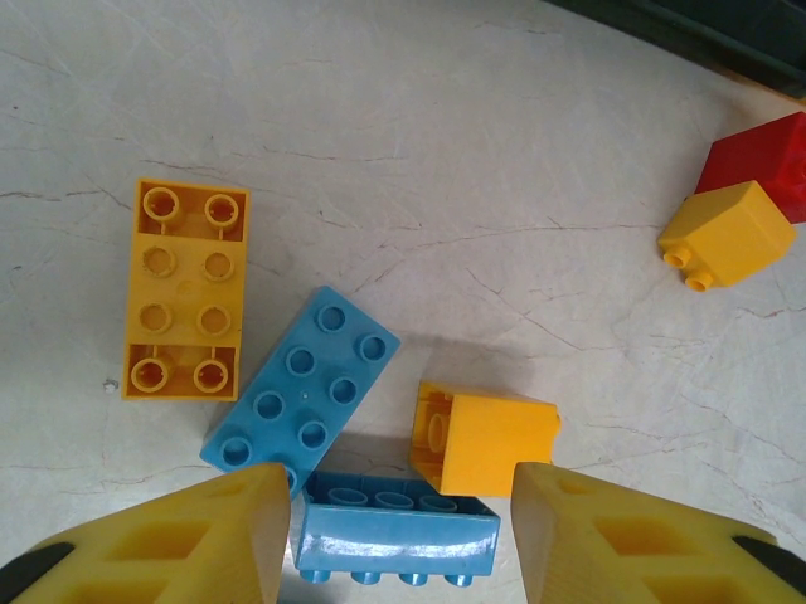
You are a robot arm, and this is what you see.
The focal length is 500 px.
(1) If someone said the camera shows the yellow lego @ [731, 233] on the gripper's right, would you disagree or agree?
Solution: Agree.
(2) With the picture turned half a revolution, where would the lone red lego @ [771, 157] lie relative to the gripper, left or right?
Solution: Left.
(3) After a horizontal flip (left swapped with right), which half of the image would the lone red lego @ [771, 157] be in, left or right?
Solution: Left.
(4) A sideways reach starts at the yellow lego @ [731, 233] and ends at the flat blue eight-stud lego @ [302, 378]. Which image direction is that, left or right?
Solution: Left.
